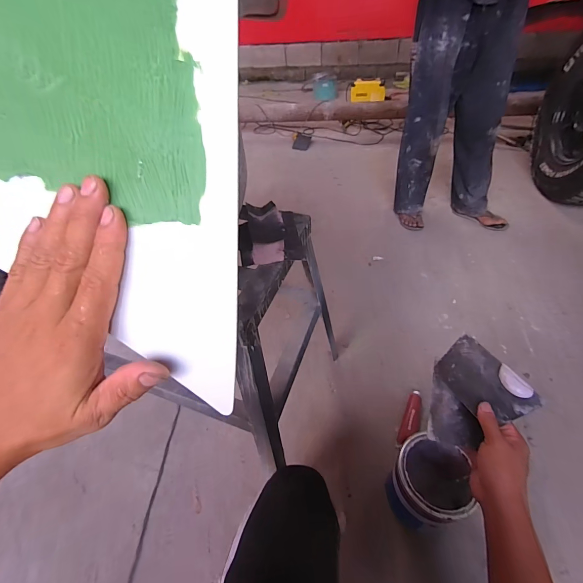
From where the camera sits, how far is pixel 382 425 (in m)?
0.92

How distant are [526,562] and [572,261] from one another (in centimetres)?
146.0

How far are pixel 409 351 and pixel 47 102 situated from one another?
113.2cm

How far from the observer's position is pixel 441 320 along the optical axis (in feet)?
3.88

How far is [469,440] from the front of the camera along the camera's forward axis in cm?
45.0

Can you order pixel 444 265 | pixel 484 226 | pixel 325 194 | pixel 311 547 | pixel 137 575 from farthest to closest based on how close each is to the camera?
pixel 325 194 → pixel 484 226 → pixel 444 265 → pixel 137 575 → pixel 311 547

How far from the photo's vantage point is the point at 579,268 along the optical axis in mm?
1308

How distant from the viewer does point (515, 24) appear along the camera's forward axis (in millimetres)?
1067

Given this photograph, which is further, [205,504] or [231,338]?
[205,504]

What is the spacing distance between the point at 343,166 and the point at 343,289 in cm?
108.4

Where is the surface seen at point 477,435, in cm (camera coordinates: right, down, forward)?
(26.6, 20.6, 44.9)

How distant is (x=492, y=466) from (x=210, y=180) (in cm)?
46.9

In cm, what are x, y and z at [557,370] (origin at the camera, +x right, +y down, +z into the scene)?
(81.0, 24.0, 96.0)

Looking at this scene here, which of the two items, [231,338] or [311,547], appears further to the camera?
[311,547]

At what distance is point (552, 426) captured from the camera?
85.2 centimetres

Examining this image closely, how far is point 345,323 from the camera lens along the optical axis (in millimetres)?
1215

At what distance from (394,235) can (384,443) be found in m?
0.99

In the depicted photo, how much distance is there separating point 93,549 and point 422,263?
4.682 ft

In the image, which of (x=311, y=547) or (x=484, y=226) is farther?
(x=484, y=226)

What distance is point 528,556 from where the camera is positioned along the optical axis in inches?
13.64

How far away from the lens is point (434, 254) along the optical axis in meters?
1.39

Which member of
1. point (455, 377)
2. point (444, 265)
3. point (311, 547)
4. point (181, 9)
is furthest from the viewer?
point (444, 265)

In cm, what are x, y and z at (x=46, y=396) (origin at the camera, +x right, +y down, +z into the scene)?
(-14.1, 6.1, 18.2)
